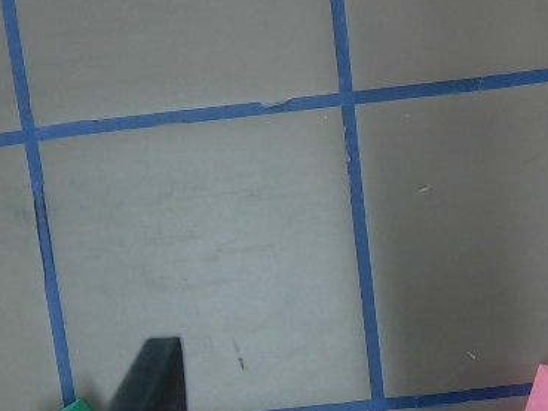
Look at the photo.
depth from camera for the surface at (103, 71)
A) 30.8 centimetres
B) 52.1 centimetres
B)
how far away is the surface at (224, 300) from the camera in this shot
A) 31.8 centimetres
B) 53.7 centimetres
B)
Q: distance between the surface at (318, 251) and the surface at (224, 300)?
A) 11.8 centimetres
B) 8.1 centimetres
B)
